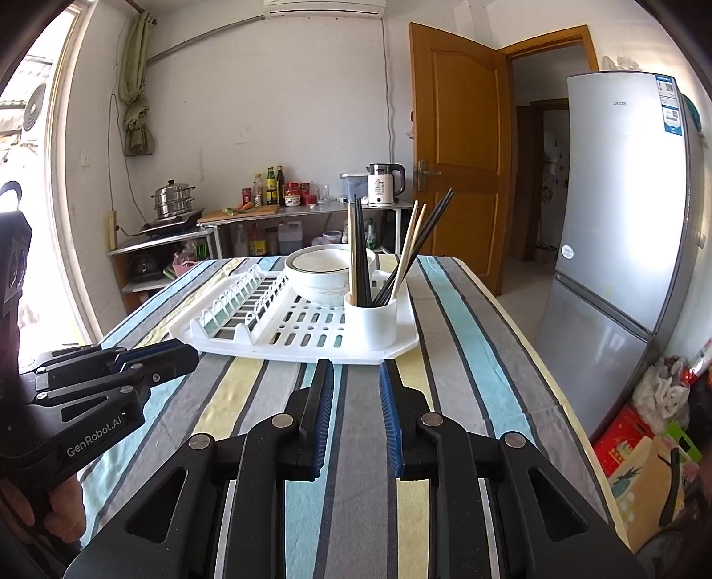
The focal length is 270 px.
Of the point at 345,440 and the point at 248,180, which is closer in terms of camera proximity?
the point at 345,440

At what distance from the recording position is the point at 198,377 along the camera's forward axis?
0.303 metres

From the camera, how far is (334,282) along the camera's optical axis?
1.332 ft

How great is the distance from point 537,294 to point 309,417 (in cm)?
260.2

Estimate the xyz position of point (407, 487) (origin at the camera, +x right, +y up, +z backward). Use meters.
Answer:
(0.045, -0.157, -0.188)

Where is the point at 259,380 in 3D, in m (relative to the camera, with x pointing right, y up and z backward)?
(-0.114, -0.098, -0.309)

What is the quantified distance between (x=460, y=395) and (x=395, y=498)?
14.5 cm

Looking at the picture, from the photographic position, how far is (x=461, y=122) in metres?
1.341

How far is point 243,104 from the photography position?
136.2 centimetres

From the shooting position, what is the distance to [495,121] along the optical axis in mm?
1364

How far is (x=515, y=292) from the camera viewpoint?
2094 mm

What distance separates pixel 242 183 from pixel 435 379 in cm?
175.9

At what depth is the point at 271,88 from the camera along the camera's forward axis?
1.354 m

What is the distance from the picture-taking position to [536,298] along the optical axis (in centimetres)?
199.3

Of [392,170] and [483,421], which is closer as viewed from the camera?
[483,421]

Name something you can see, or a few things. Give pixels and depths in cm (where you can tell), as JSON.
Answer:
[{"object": "grey fridge", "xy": [622, 214]}, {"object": "white kettle", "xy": [383, 185], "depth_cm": 136.4}, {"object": "white rack", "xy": [307, 345], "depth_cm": 36.0}]

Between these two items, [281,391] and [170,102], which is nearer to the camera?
[281,391]

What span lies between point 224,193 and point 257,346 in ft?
5.355
